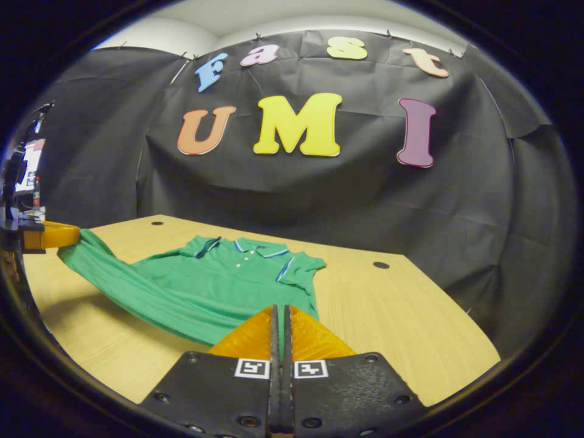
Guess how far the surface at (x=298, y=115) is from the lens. Around 26.5 inches.
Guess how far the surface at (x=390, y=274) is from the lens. Around 18.2 inches.
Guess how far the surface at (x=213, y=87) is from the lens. Around 31.0 inches.
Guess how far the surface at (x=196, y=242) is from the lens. Around 20.6 inches.
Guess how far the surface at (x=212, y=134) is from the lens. Around 30.8 inches.
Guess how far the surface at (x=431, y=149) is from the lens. Around 20.7 inches.
